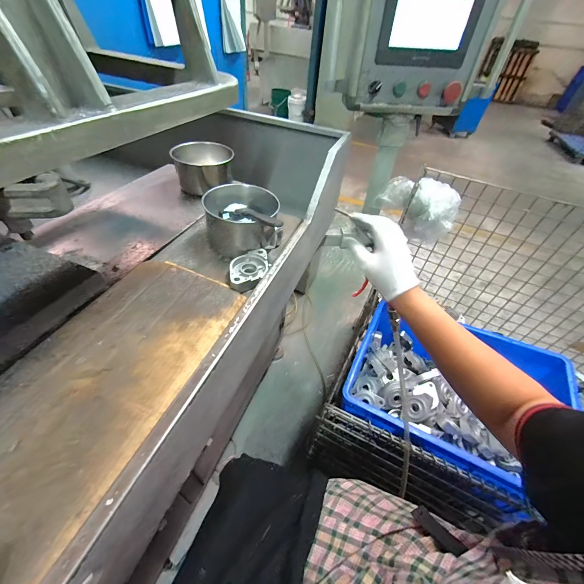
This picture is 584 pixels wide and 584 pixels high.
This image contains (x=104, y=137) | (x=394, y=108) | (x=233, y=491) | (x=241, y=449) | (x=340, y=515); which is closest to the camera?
(x=104, y=137)

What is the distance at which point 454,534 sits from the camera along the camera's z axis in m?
0.382

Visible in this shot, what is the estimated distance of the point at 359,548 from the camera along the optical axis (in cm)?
39.7

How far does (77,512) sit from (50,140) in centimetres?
32.1

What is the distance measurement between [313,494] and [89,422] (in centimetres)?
38.4

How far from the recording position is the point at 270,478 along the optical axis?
0.525 metres

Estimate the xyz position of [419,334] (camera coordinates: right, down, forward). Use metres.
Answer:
(0.189, 0.063, 0.409)

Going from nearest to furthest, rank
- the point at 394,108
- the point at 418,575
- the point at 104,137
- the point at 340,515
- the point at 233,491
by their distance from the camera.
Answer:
the point at 104,137 < the point at 418,575 < the point at 340,515 < the point at 233,491 < the point at 394,108

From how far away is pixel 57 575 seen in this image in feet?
0.661

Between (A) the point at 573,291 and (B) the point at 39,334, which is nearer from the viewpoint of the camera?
(B) the point at 39,334

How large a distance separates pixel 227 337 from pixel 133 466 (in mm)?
159

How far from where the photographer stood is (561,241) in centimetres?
93.6

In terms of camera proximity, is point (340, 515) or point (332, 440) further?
point (332, 440)

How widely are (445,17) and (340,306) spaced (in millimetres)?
1279

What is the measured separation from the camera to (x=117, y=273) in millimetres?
472

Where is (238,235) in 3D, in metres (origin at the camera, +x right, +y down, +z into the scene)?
(-0.098, -0.104, 0.505)

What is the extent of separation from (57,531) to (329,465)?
824 millimetres

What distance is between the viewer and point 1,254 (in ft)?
1.323

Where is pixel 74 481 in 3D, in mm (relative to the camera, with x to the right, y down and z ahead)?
(-200, 174, 253)

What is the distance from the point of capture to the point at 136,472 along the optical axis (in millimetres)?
251

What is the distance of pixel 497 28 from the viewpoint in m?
0.573

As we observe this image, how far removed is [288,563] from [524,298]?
126.6cm
